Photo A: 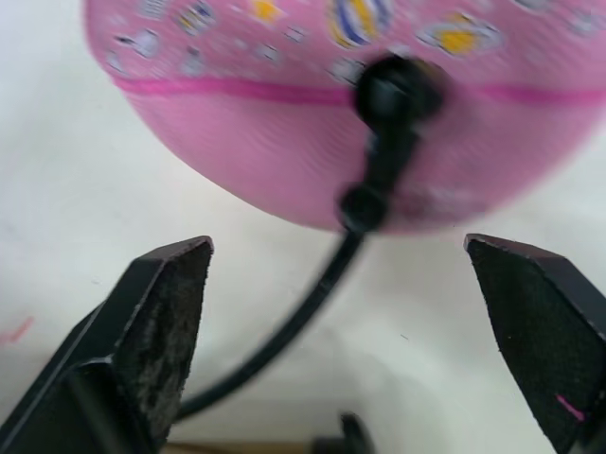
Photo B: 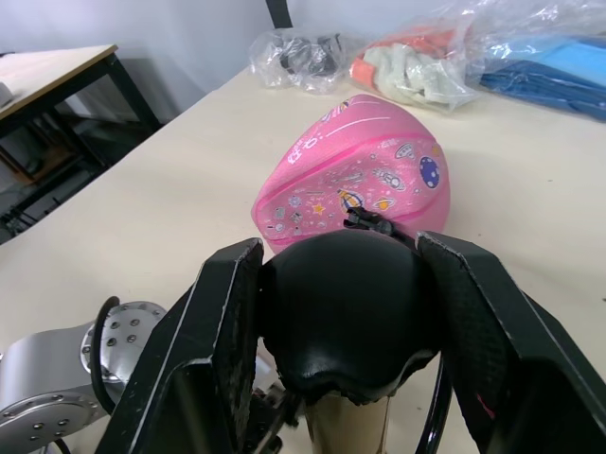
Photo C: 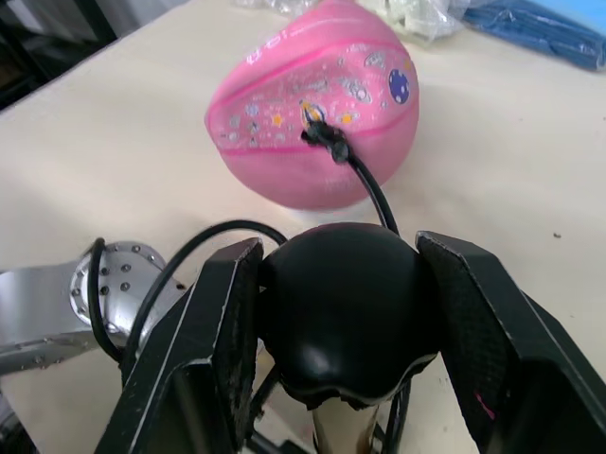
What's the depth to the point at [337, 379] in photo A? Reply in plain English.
16.3 centimetres.
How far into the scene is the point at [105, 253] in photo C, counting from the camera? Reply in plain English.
The camera is 22.2 centimetres from the point at [105, 253] in photo C.
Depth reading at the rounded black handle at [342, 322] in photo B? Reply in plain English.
7.4 centimetres or so.
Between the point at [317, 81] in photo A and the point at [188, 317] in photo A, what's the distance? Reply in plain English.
About 6.8 centimetres, straight-line.
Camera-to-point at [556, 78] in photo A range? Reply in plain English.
Depth: 8.3 centimetres.
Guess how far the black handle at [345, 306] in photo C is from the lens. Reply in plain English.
It's roughly 7.6 centimetres from the lens.
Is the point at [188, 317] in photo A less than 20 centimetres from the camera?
yep
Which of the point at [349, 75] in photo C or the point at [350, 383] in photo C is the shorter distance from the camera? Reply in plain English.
It looks like the point at [350, 383] in photo C is nearer.
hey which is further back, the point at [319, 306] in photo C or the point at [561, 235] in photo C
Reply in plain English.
I'd go with the point at [561, 235] in photo C.
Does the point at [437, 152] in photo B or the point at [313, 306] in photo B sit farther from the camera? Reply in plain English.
The point at [437, 152] in photo B, I'd say.
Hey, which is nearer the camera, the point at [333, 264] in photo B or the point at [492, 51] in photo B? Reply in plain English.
The point at [333, 264] in photo B is in front.
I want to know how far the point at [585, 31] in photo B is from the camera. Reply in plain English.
About 46.8 centimetres.
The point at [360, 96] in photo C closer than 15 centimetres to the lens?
nope
